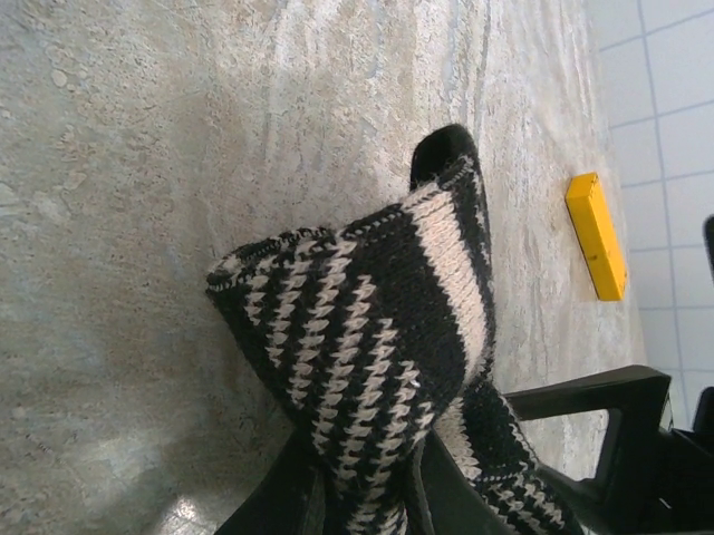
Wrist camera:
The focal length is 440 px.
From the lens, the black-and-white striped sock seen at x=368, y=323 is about 0.06m away.
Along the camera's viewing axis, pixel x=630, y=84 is 0.43m out.
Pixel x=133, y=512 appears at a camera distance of 0.09m.
